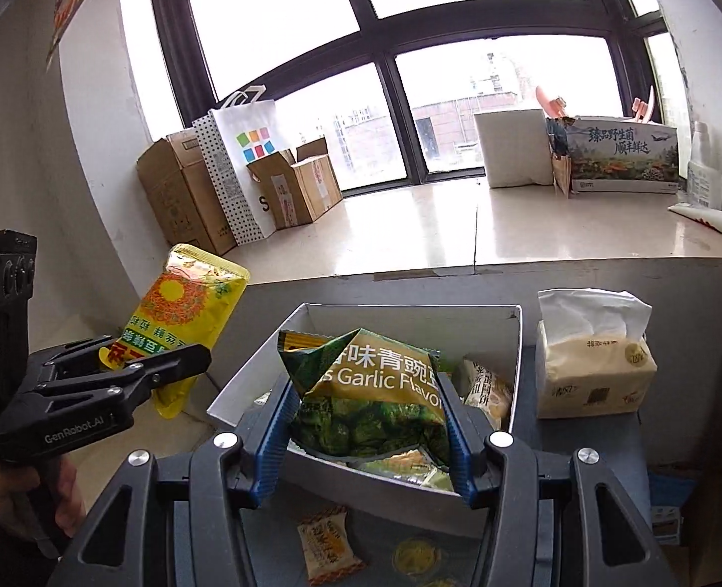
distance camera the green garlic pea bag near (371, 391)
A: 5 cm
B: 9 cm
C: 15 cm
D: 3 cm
B
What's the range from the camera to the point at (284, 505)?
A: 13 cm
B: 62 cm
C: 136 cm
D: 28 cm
D
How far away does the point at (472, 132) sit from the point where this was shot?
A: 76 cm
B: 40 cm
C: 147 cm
A
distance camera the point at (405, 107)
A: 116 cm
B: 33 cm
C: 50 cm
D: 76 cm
D
